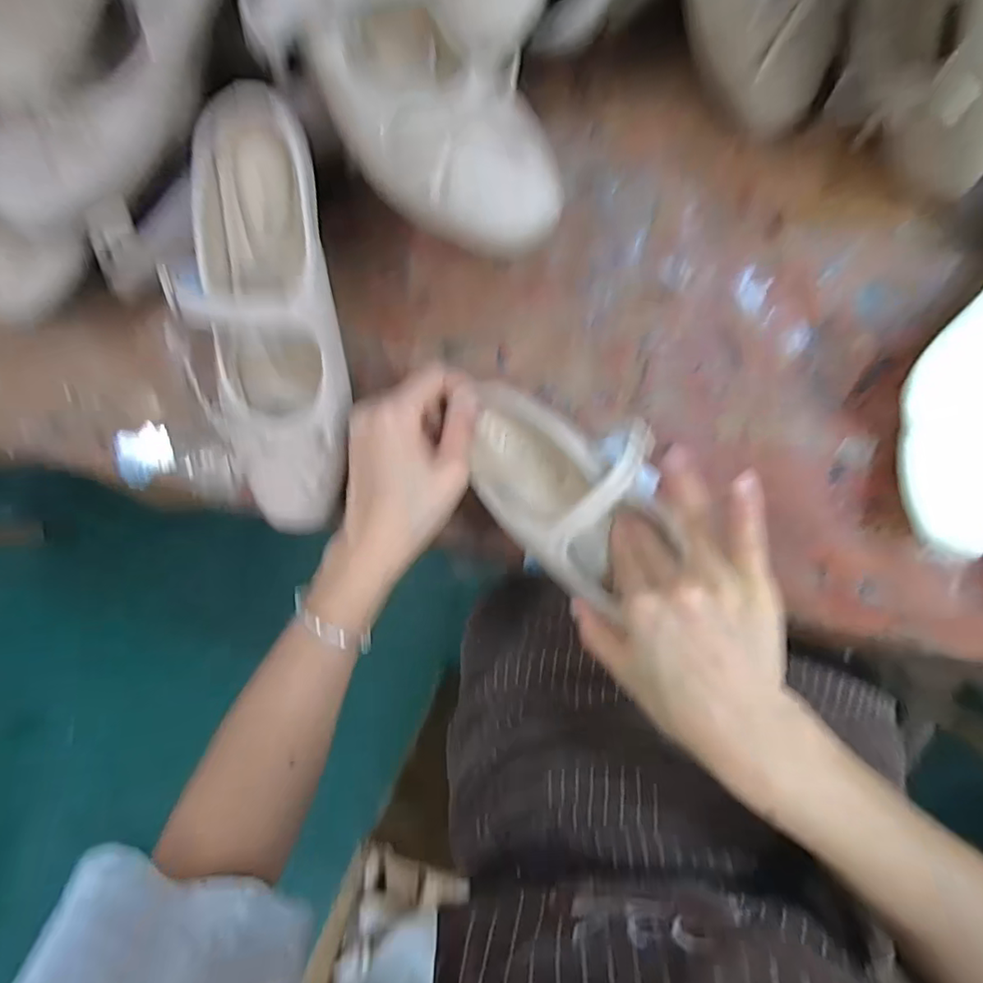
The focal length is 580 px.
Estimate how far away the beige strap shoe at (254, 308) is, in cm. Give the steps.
Edges: (226, 87), (302, 534)
Actual span across the view ≈ 28.0 cm
Span in pixels = sqrt((302 - 226)^2 + (534 - 87)^2) = 453 px
Depth = focal length * actual span / span in pixels = 580 * 28.0 / 453 = 35.8 cm
